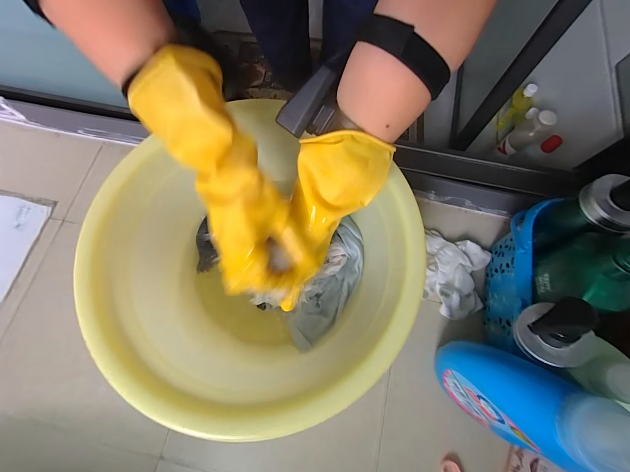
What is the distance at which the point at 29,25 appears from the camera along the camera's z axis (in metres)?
0.84

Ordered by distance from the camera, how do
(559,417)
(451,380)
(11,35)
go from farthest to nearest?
(11,35) > (451,380) > (559,417)

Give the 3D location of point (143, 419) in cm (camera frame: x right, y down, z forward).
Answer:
(-25.6, 27.3, 42.1)

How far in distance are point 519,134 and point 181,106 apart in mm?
771

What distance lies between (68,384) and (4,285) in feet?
0.67

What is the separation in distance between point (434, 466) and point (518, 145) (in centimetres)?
69.9

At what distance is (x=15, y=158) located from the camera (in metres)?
0.54

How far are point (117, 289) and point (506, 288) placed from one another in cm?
50.7

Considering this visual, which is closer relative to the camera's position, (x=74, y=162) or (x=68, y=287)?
(x=68, y=287)

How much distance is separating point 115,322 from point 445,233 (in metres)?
0.50

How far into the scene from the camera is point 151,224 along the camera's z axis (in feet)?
1.30

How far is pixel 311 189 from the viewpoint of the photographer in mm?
295

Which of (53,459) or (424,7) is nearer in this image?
(424,7)

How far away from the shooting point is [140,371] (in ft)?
0.97

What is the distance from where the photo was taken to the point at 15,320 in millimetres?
457

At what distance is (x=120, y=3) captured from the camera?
20.6 centimetres

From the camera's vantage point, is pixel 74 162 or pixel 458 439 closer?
pixel 458 439

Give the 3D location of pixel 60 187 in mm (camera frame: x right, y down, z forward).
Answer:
(-467, -88, 517)

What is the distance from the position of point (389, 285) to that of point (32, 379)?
0.56 m

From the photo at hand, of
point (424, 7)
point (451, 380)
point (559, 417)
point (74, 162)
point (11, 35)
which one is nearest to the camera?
point (424, 7)

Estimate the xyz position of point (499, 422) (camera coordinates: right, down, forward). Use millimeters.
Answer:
(197, 198, 302)

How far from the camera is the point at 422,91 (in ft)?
0.78

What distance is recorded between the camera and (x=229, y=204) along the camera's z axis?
0.27m
